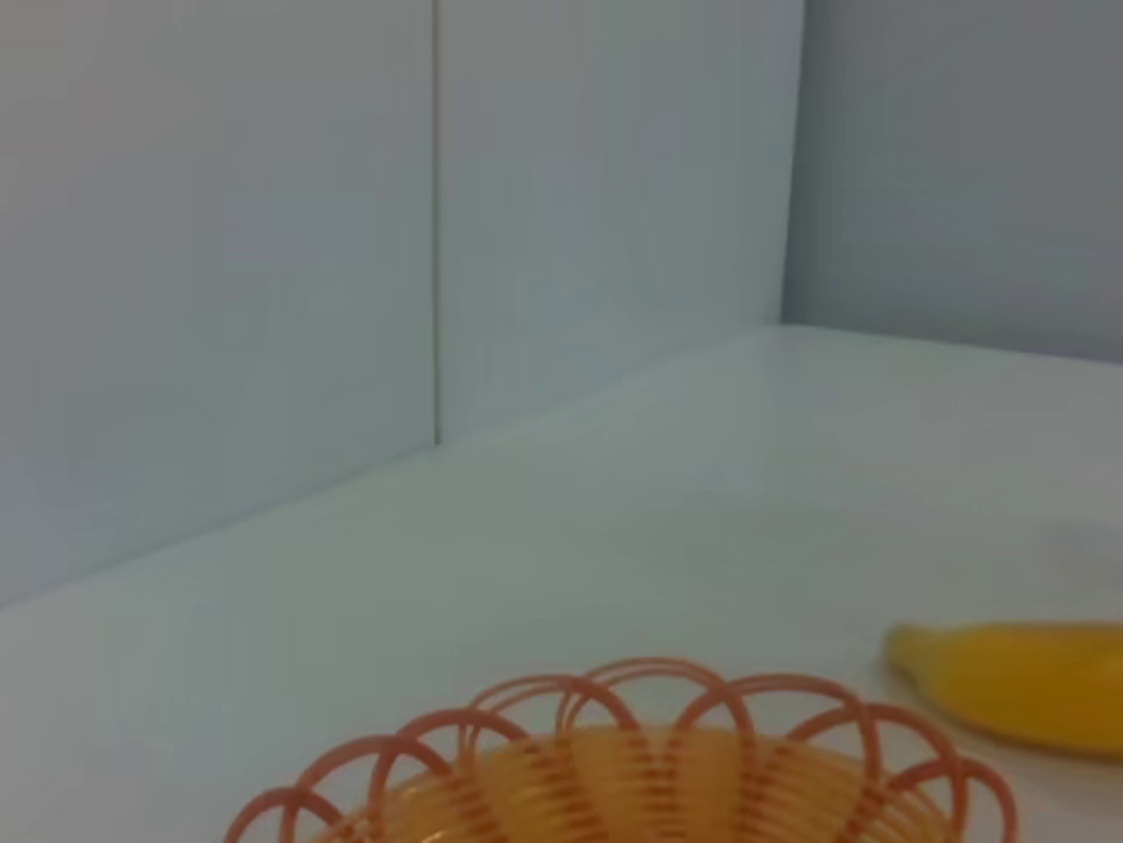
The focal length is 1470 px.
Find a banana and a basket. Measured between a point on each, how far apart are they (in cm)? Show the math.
Banana: pixel (1042, 682), depth ≈ 40.6 cm
Basket: pixel (329, 810), depth ≈ 30.6 cm
Gap across the image ≈ 19.4 cm
Depth gap = 40.6 - 30.6 = 10.0 cm
Straight-line distance = sqrt(gap across the image^2 + depth gap^2) = sqrt(19.4^2 + 10.0^2) = 21.8 cm
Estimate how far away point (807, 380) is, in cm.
80.6
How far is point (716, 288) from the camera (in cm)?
87.2
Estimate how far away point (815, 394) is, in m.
0.778
